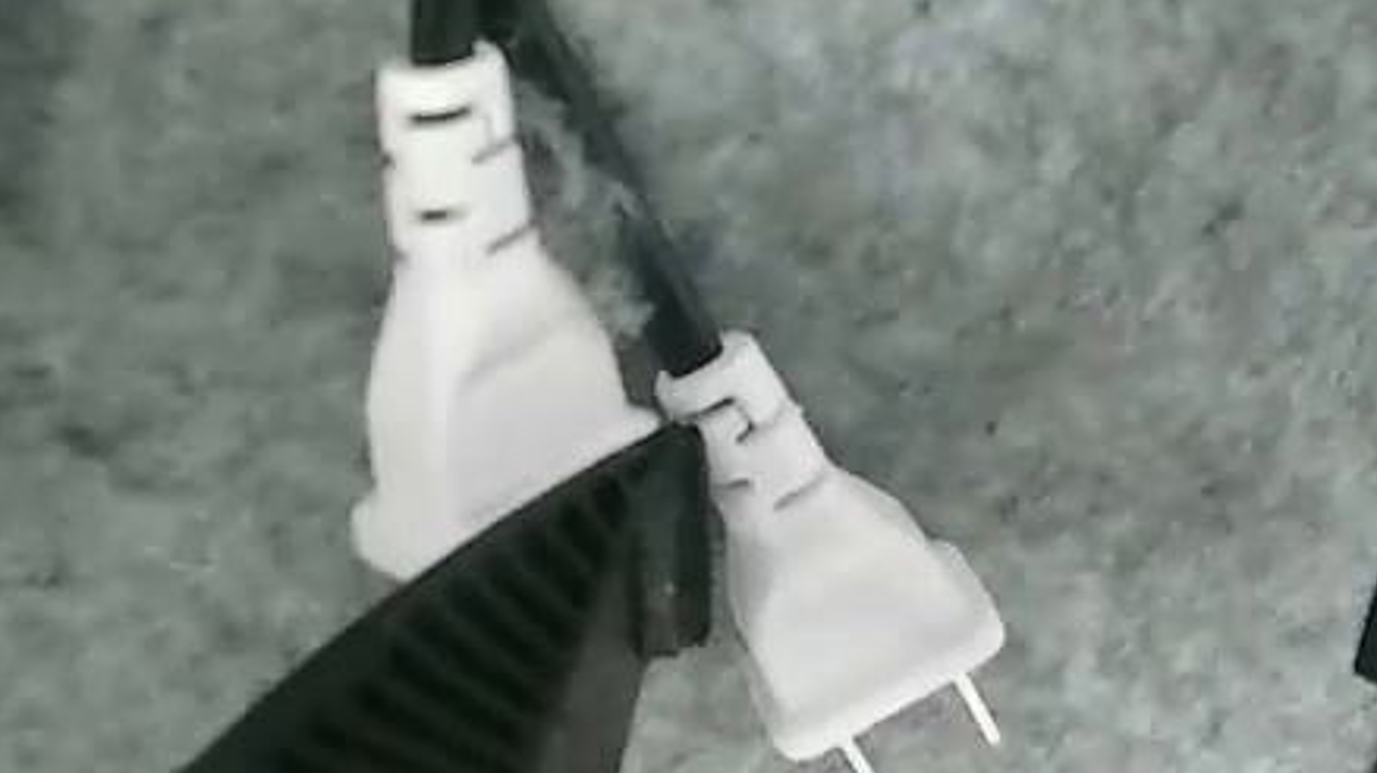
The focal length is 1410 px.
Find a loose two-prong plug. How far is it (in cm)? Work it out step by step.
Pixel: (844, 608)
Opposite edges: (711, 365), (903, 708)
Size in the image = √((903 - 711)² + (708 - 365)²) = 393 px
Real size ≈ 3.8 cm
Distance from the camera = focal length · real size / size in the image = 1410 · 3.8 / 393 = 13.6 cm
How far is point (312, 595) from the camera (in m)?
0.14
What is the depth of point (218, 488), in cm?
12.8
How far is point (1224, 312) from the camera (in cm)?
14.9
